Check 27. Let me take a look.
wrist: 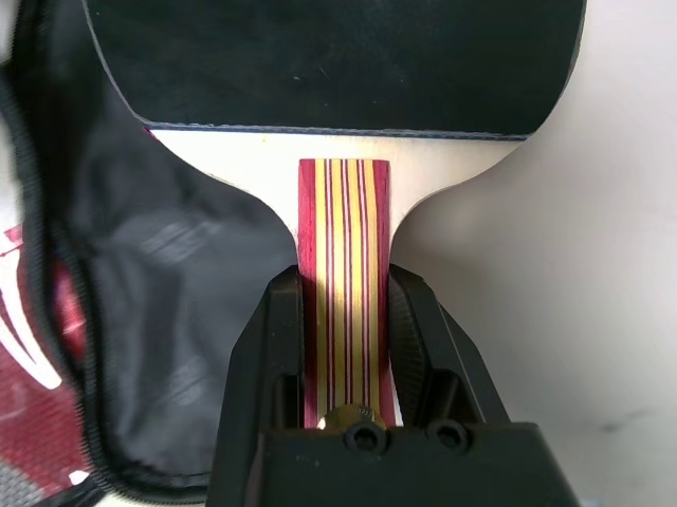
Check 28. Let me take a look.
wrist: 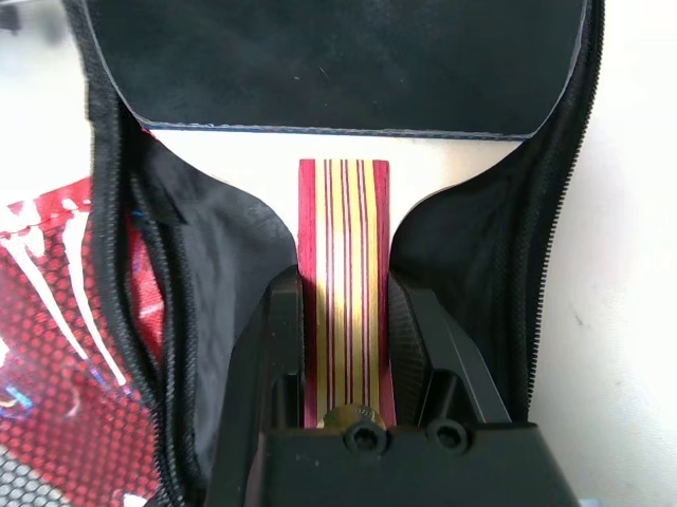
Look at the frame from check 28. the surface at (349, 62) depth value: 12.9 centimeters.
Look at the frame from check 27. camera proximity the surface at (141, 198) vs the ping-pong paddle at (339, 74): The ping-pong paddle at (339, 74).
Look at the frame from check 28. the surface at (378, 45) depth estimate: 12.9 centimeters.
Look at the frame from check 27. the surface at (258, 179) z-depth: 13.0 centimeters.
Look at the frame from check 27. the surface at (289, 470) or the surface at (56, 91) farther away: The surface at (56, 91).
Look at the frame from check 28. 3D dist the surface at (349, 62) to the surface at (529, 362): 11.3 centimeters.
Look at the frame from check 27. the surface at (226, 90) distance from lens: 12.6 centimeters.
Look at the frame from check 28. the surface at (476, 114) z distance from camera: 13.0 centimeters.
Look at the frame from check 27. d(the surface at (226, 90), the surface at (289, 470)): 10.8 centimeters.
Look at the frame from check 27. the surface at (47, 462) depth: 19.5 centimeters.
